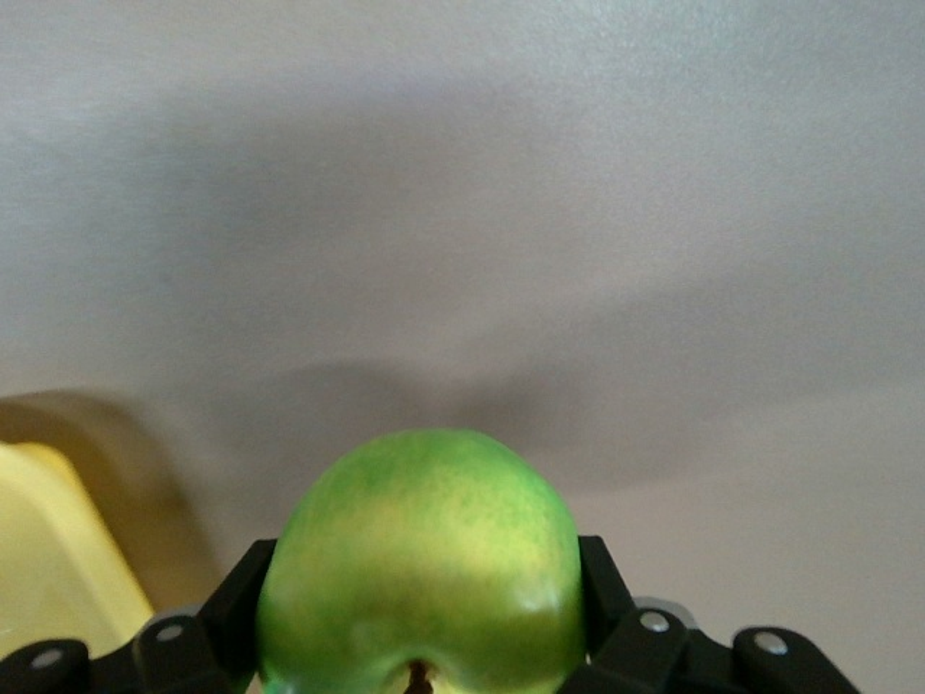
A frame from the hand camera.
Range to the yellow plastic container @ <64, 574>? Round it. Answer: 25 cm
